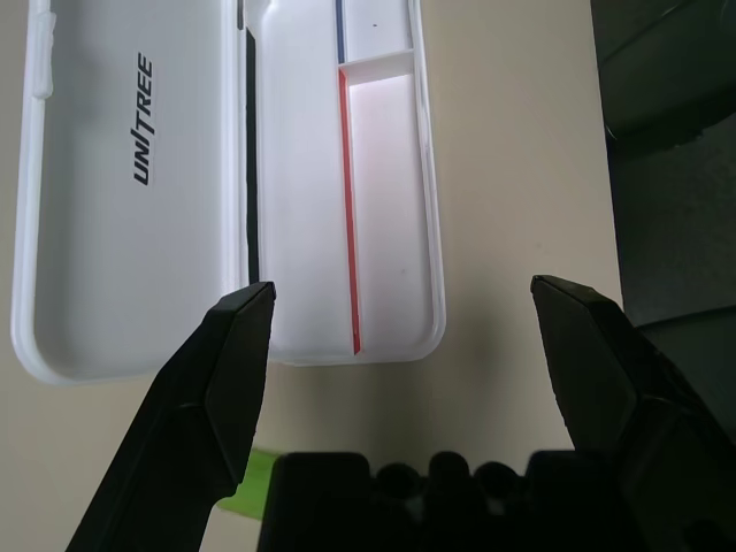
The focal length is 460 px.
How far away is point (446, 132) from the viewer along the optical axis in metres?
0.204

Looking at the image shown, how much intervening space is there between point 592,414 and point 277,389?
0.467 ft

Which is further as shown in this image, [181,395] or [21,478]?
[21,478]

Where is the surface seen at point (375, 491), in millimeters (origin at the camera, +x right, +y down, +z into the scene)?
(1, 30, 63)

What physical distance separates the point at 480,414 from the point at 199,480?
0.410ft

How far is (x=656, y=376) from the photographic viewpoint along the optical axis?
0.250ft

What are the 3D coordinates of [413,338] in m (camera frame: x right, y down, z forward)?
(0.019, 0.025, 0.191)

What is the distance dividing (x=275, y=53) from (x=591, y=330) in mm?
205

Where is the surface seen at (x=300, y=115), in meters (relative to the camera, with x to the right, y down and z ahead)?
(-0.033, -0.078, 0.218)

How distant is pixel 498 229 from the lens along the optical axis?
0.191m

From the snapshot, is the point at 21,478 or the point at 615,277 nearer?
the point at 615,277

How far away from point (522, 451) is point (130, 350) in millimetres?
150

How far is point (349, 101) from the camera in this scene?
0.700ft

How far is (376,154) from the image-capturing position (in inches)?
8.14

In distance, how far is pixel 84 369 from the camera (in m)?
0.140

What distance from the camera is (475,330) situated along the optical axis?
186 mm

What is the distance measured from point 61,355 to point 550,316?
13.9 centimetres

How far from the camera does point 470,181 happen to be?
0.197m

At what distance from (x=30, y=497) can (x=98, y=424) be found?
0.049 meters

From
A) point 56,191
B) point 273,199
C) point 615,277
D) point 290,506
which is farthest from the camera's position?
point 273,199

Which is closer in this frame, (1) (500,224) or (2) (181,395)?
(2) (181,395)

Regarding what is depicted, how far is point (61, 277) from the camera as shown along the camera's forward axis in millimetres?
137

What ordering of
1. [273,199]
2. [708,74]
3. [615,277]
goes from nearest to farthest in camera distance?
[615,277], [273,199], [708,74]
